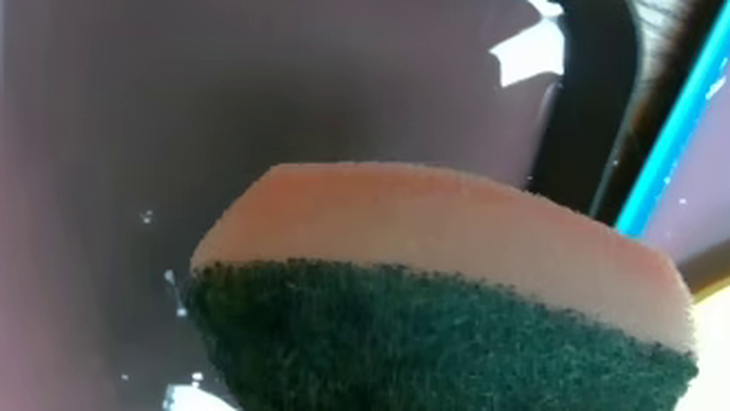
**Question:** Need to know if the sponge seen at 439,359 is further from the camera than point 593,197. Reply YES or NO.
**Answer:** NO

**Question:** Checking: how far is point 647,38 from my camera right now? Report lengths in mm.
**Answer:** roughly 202 millimeters

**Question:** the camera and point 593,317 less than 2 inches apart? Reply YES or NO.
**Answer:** NO

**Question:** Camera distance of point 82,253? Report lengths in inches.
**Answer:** roughly 9.2 inches

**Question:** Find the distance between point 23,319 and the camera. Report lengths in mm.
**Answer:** roughly 241 millimeters

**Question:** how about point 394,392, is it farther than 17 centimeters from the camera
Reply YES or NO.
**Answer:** NO

